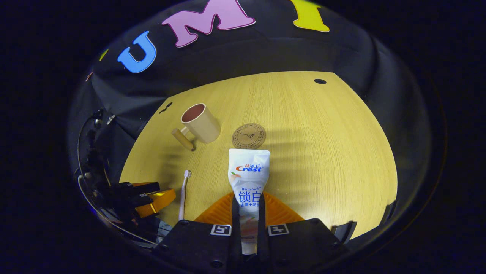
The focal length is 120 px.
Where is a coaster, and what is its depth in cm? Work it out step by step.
Pixel: (250, 134)
Endpoints: (232, 135), (265, 135)
Size in pixels = 265 - 232 = 33 px
True size ~ 8.8 cm
Depth = focal length * true size / size in pixels = 120 * 8.8 / 33 = 32.0 cm
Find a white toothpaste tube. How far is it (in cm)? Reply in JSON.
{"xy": [248, 166], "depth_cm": 14.0}
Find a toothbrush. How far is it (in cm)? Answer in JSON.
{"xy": [186, 172], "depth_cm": 28.7}
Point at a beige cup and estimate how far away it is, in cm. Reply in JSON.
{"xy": [199, 122], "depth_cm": 28.3}
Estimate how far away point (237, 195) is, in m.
0.121
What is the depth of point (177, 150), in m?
0.369
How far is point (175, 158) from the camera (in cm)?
34.9
